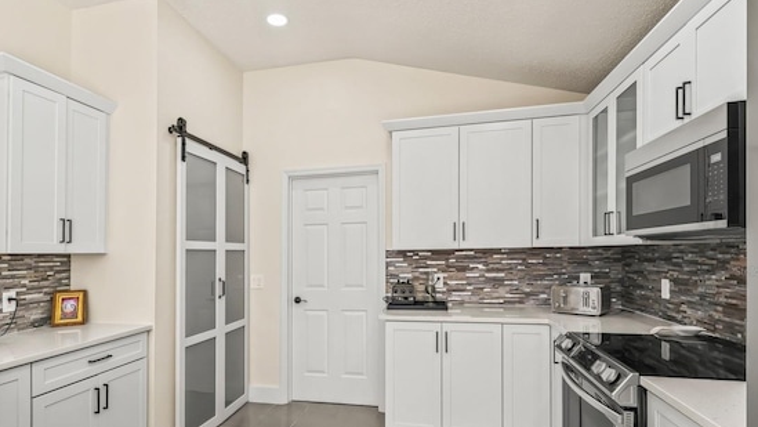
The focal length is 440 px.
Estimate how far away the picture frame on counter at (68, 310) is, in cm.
286.2
